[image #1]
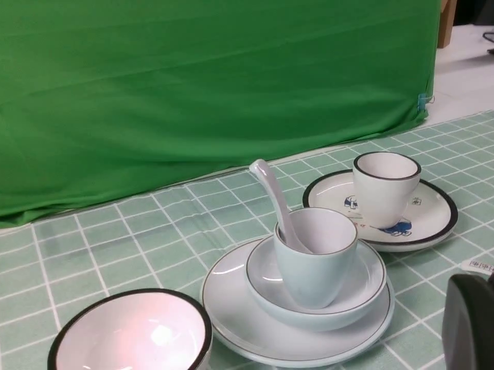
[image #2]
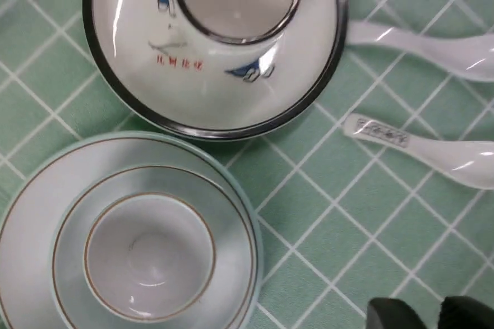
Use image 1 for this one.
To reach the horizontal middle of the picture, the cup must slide left.
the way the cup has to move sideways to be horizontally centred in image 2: right.
